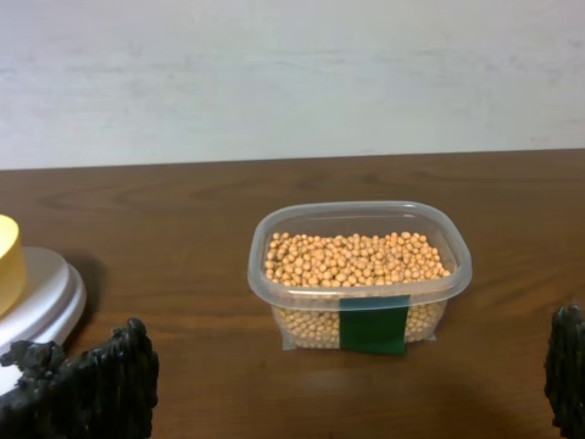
Cutting the print down the middle and keeping only the right piece, would you still have most of the white scale located at (x=40, y=321)? Answer: no
If only the left half of the picture were kept, would the part of the white scale located at (x=40, y=321) be cropped out? Answer: no
